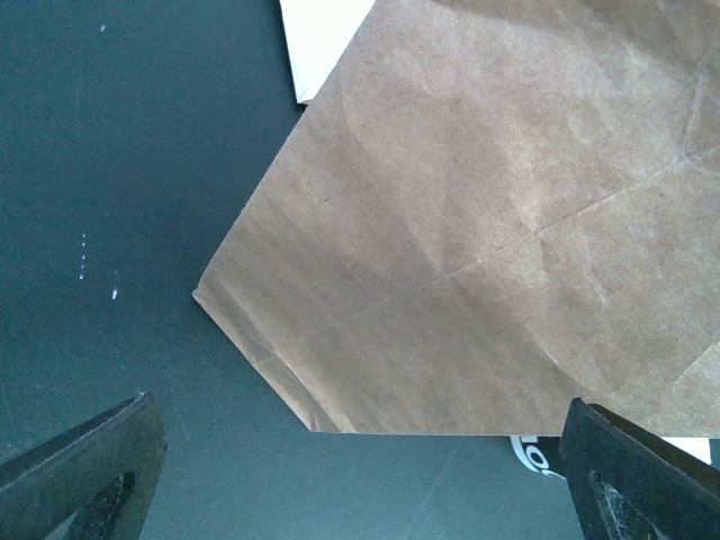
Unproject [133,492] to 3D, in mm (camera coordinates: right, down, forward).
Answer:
(-44, 42, 84)

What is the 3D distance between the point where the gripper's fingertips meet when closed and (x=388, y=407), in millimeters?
107

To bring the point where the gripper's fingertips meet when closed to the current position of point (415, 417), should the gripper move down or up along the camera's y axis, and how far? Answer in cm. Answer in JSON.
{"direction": "down", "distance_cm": 2.9}

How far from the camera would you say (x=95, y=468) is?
0.072m

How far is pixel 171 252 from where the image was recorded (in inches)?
11.31

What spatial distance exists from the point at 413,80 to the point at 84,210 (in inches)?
9.90

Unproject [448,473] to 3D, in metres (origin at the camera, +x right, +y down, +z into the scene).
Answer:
(0.064, 0.147, 0.323)

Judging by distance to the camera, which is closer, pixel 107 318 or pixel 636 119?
pixel 636 119

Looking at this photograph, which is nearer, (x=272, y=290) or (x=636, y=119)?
(x=636, y=119)

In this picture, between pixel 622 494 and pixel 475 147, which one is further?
pixel 475 147

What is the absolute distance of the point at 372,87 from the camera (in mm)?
108

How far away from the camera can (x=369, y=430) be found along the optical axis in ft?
0.735

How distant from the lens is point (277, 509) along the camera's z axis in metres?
0.264

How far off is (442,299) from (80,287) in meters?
0.225

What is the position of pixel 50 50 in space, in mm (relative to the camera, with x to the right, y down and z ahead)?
(-212, -152, 296)

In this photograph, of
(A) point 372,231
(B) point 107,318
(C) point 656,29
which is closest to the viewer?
(C) point 656,29

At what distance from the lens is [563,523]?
353mm

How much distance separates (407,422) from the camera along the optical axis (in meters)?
0.194

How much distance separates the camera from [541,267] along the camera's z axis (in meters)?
0.107

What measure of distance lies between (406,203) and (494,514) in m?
0.300

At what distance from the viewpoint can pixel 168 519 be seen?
23.7 cm

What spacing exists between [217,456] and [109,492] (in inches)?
7.62

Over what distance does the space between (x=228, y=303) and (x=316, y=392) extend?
70 mm

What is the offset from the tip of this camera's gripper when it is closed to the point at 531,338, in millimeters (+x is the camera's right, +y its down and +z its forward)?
(47, -15, 26)

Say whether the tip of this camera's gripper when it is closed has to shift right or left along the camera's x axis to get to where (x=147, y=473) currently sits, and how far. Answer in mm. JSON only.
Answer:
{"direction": "left", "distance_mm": 44}

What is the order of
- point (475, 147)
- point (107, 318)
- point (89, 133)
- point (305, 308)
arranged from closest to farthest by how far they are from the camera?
point (475, 147), point (305, 308), point (107, 318), point (89, 133)

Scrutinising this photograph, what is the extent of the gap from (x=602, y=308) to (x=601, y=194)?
0.029m
